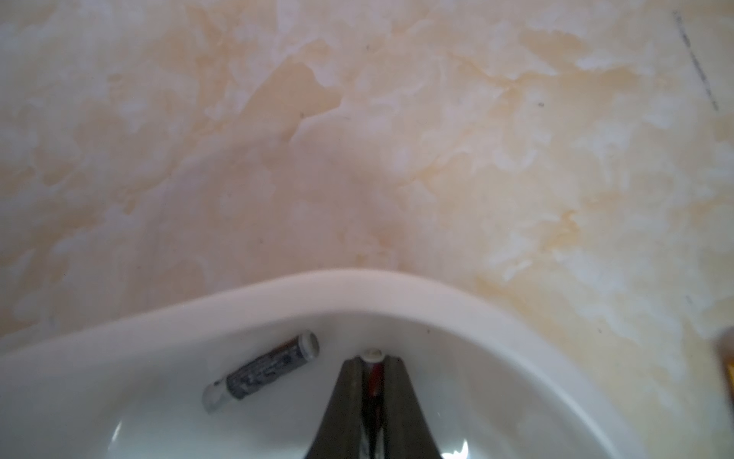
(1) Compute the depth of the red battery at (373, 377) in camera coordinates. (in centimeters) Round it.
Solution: 9 cm.
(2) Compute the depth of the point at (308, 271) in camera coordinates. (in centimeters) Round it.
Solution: 10 cm.
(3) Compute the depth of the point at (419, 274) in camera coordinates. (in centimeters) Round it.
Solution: 10 cm.
